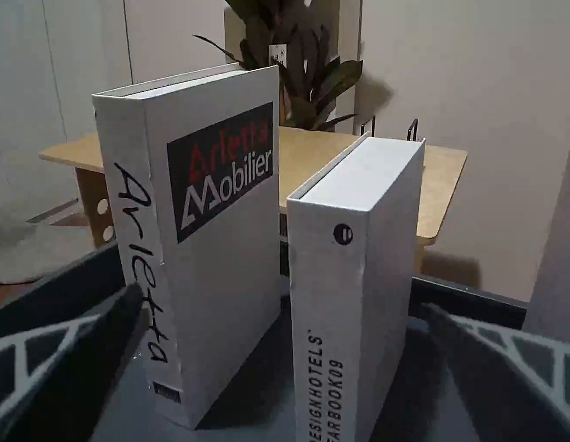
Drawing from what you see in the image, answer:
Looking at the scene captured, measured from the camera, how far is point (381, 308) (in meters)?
0.28

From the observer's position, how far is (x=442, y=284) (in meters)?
0.45

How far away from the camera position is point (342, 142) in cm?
132.0

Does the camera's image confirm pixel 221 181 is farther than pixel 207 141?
Yes

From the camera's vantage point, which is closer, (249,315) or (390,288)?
(390,288)

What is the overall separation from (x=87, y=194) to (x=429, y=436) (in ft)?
4.37

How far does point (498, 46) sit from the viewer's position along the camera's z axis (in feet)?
4.33

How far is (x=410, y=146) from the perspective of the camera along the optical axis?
313 millimetres

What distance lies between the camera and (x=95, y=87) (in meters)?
2.15

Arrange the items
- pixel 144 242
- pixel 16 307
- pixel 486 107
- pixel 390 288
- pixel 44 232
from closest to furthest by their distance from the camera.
pixel 144 242
pixel 390 288
pixel 16 307
pixel 486 107
pixel 44 232

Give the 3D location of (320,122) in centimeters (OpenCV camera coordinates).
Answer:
(13.3, -36.0, 153.3)

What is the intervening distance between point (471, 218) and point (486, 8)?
30.30 inches

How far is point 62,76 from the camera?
7.248 feet

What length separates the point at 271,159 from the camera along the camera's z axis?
1.253 feet

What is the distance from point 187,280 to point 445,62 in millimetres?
1432

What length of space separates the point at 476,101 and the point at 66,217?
2345mm

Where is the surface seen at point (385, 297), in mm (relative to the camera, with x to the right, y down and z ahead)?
(68, 53, 285)

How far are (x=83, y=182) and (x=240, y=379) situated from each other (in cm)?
116.9

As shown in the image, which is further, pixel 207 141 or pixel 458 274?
pixel 458 274

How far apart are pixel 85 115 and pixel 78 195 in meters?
0.57

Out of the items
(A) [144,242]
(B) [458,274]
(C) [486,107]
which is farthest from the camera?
(B) [458,274]

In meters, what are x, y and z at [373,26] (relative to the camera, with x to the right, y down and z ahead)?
(0.331, -0.723, 1.506)

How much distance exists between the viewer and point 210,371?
0.35 meters
